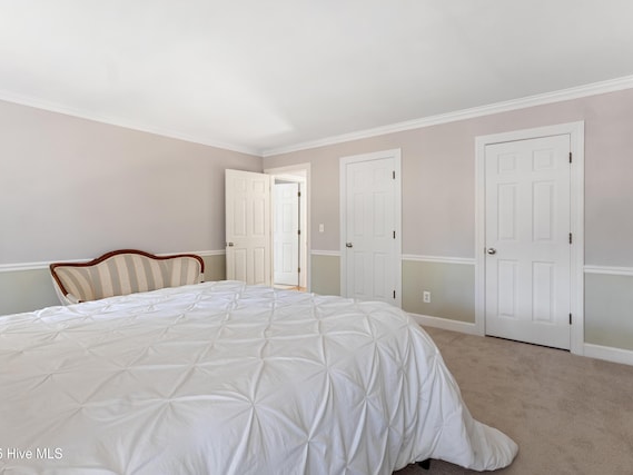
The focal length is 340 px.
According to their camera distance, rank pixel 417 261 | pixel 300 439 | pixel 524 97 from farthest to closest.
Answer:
1. pixel 417 261
2. pixel 524 97
3. pixel 300 439

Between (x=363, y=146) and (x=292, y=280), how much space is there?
10.8 ft

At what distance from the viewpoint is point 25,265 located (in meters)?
3.04

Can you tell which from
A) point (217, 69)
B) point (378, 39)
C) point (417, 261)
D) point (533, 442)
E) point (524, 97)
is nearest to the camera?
point (533, 442)

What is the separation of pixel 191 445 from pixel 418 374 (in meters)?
1.05

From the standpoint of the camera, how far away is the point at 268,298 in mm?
2248

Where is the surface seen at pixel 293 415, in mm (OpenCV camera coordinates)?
(-70, 536, 1016)

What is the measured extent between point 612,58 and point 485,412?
2.66 metres

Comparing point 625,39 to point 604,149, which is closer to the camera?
point 625,39

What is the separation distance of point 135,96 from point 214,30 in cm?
142

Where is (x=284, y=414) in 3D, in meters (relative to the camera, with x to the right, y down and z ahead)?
(-0.09, 0.52, 1.00)

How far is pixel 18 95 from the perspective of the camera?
9.77ft

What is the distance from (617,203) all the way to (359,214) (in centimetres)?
251

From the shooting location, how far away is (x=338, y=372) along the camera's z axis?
3.99ft

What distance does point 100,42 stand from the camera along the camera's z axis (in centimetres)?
220

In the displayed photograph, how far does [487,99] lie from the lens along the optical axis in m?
3.20

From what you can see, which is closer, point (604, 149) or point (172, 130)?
point (604, 149)

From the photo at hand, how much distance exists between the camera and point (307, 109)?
3446 millimetres

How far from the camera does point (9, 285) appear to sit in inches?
117

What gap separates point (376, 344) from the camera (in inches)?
57.0

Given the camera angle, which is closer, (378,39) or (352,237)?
(378,39)

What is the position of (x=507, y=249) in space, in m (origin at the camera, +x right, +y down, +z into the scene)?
(1.90, 0.12, 3.34)

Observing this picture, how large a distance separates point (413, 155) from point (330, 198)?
1.24m
